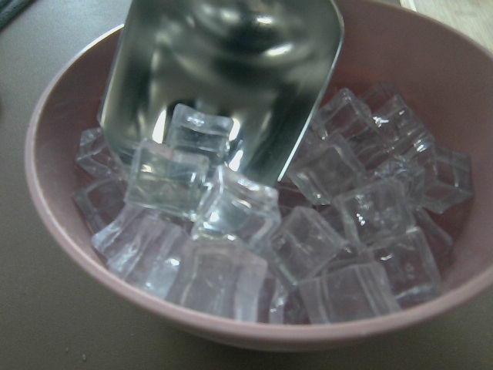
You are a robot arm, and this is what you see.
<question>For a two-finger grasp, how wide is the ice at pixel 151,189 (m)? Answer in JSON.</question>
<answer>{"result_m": 0.034}</answer>
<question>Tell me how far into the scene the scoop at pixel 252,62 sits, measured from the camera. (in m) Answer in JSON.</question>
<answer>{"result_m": 0.192}</answer>
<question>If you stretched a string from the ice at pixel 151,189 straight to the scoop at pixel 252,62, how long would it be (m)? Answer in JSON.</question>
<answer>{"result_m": 0.087}</answer>
